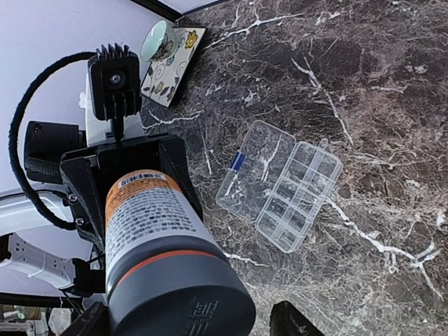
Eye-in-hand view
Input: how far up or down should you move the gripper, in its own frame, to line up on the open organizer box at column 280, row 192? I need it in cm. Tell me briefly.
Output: Move the gripper 7.3 cm down.
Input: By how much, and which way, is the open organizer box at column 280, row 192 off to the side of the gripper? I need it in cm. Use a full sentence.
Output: The sideways correction needed to align the end effector with the open organizer box at column 280, row 192 is 11.7 cm to the right.
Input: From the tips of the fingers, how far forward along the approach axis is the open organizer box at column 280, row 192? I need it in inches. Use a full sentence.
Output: For the fingertips to be even with the open organizer box at column 280, row 192, the arm must advance 9.4 in.
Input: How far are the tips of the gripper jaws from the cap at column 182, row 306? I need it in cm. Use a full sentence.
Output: The gap from the gripper tips to the cap at column 182, row 306 is around 2.6 cm.
